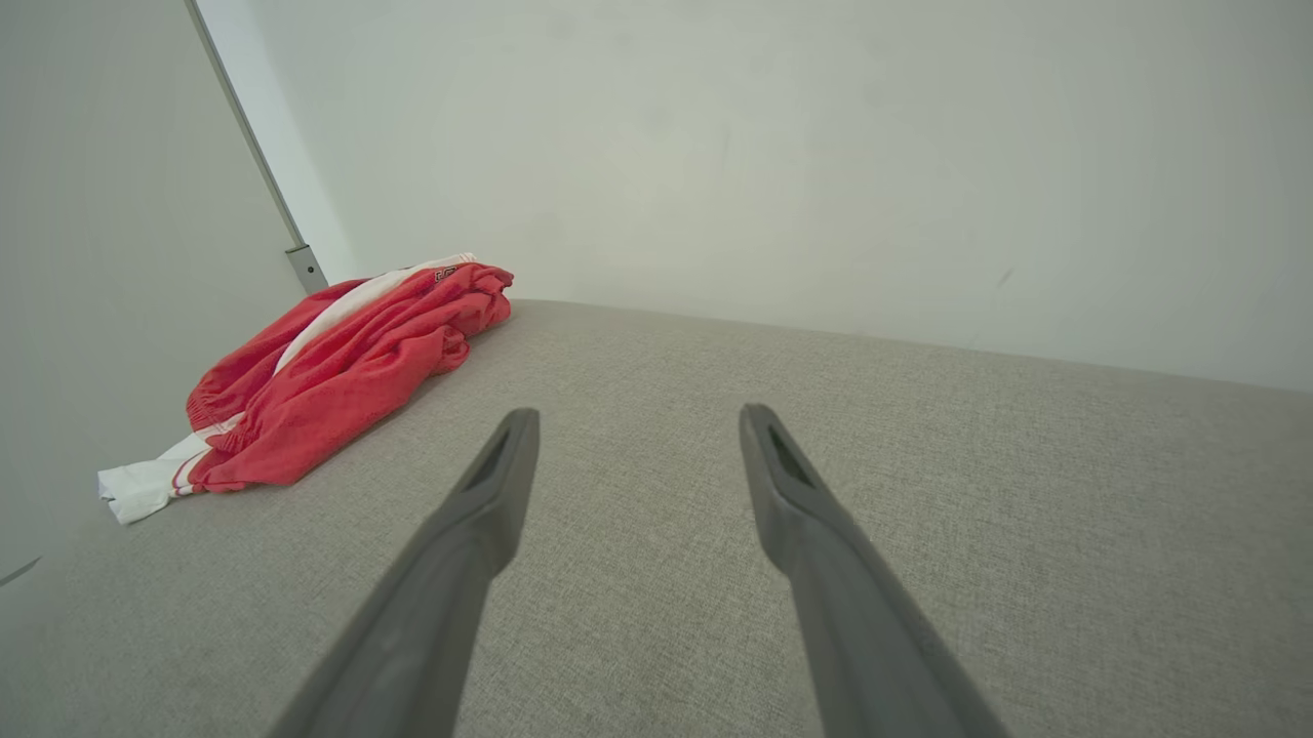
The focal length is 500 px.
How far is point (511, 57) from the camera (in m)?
0.609
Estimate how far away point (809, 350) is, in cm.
35.4
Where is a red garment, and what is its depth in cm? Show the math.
Pixel: (357, 370)
Opposite edges: (199, 460), (478, 264)
Size in pixels = sqrt((478 - 199)^2 + (460 - 264)^2) = 341 px
Physical size ≈ 27.1 cm
Depth = focal length * physical size / size in pixels = 500 * 27.1 / 341 = 39.7 cm
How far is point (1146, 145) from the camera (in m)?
0.359
